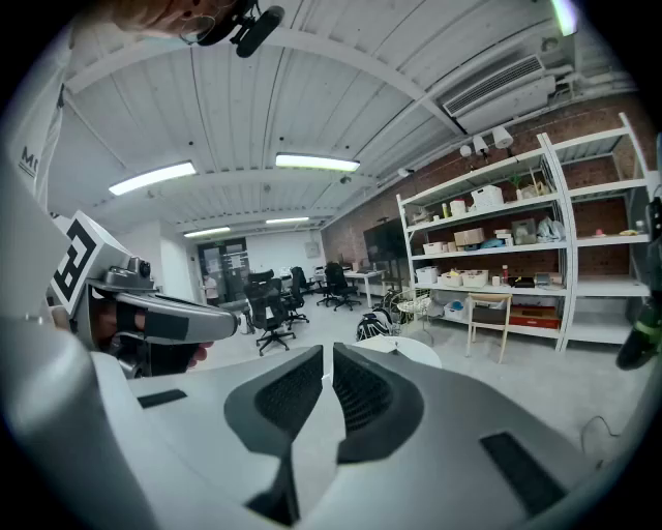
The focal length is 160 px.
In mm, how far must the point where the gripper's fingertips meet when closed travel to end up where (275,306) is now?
2149

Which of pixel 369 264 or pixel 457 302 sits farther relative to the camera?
pixel 369 264

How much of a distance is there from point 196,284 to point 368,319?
5.082 m

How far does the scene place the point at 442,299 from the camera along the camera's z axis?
2.172 meters

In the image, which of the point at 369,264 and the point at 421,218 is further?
the point at 369,264

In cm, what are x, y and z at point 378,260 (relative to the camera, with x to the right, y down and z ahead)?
(95.1, -13.3, 302.3)

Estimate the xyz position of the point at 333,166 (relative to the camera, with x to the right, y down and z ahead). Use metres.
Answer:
(0.045, -1.408, 1.949)

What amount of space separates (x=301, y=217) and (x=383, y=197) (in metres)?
2.190

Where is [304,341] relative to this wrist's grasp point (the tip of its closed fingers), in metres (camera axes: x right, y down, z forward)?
(-0.385, 1.075, 2.118)

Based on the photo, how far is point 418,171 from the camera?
2.263 meters

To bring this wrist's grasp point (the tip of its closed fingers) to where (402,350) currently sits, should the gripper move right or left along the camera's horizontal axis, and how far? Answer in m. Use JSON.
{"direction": "right", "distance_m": 0.364}

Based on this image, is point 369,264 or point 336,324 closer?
point 336,324

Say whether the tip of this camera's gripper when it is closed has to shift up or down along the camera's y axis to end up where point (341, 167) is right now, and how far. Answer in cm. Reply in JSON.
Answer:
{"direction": "up", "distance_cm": 148.3}

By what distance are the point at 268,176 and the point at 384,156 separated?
2027mm

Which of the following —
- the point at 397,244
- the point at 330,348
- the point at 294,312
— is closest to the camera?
the point at 330,348

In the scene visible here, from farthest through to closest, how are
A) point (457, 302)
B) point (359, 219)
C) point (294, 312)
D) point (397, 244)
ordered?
point (359, 219)
point (294, 312)
point (397, 244)
point (457, 302)

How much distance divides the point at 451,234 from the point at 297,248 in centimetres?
448.8

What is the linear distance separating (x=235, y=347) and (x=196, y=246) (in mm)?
4222

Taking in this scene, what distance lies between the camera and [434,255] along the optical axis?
1784 millimetres

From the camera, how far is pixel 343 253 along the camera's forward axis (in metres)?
4.872

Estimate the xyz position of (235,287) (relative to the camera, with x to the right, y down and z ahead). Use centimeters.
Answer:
(-321.8, 68.4, 477.9)

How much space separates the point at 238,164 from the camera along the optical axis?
1.883 meters

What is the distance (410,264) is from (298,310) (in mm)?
2833

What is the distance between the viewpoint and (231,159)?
1.743 metres

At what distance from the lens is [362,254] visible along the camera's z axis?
4.049 meters

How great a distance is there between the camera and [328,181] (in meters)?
2.665

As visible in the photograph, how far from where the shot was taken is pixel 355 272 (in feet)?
11.981
